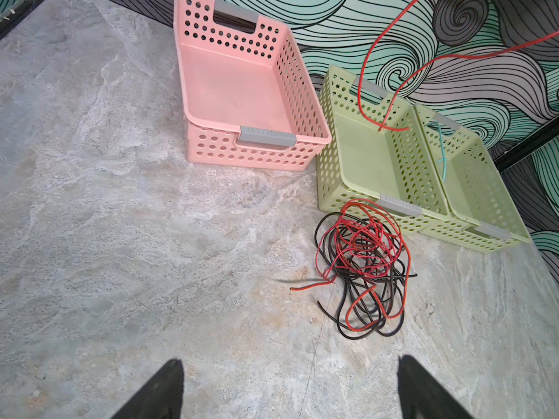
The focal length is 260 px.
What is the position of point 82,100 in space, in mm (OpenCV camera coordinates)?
(-267, -139, 373)

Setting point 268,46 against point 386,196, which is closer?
point 386,196

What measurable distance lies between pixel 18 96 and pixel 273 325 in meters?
0.410

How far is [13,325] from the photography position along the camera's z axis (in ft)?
0.764

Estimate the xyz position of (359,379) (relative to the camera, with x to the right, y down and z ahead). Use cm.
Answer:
(10.0, 19.8, 31.4)

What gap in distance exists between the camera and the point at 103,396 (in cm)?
22.9

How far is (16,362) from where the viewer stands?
221 millimetres

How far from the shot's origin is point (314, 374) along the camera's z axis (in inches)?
11.76

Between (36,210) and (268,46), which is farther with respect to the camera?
(268,46)

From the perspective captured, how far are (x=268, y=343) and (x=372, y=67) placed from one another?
60.9 centimetres

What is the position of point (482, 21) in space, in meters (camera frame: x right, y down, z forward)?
(0.425, -0.366, 0.543)

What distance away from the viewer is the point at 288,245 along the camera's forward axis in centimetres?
37.5

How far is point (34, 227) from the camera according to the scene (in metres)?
0.276

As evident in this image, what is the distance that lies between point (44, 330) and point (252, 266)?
20.4 cm

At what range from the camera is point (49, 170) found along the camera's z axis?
31.0 centimetres

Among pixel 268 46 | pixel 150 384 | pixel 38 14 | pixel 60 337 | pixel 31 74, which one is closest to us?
pixel 150 384

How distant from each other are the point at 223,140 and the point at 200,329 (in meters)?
0.217

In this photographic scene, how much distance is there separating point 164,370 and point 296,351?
0.252 meters

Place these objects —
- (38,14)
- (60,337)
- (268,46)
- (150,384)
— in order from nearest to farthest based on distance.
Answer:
1. (150,384)
2. (60,337)
3. (38,14)
4. (268,46)

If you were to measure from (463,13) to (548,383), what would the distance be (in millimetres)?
674

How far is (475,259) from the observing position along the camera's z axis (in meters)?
0.523

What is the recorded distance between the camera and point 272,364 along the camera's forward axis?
0.289 m
